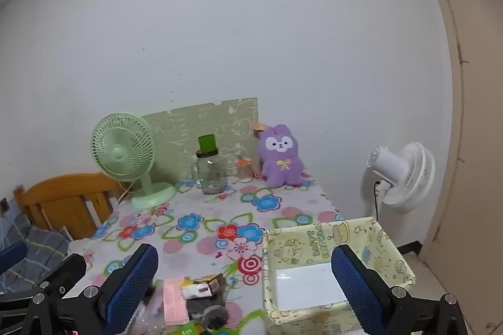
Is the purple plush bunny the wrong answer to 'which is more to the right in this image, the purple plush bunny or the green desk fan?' No
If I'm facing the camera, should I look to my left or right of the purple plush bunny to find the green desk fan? Right
